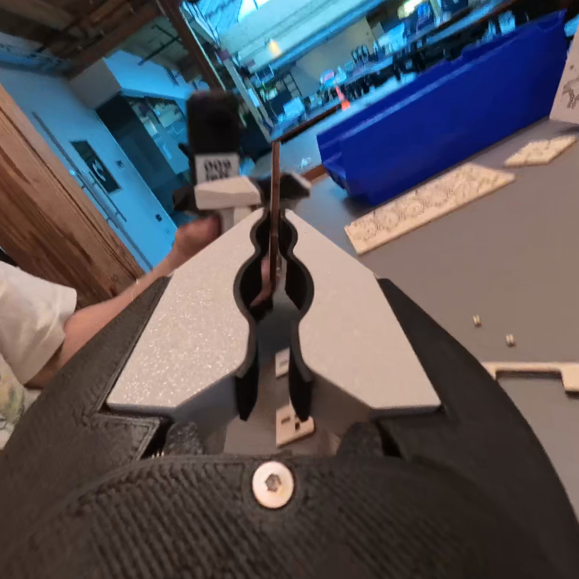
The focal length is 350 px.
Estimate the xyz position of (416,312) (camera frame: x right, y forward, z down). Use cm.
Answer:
(3.0, 8.7, 0.5)

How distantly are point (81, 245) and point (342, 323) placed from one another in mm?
924

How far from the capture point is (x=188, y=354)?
0.245ft

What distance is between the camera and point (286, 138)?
9.055ft

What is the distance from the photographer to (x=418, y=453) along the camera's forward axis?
0.06 metres

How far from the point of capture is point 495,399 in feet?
0.23

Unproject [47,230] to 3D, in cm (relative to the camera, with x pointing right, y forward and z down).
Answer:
(-57.7, 78.7, -14.5)

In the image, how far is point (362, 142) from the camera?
40.7 centimetres

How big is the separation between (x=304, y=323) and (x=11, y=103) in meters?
1.09

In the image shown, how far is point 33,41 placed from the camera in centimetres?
378.0

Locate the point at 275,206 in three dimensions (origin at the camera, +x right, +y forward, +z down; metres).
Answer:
(-0.006, 0.130, -0.033)

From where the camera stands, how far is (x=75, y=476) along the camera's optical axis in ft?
0.19

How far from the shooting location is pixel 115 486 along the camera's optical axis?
5.3 cm

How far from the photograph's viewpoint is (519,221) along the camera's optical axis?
0.28 meters

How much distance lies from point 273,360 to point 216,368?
0.23m
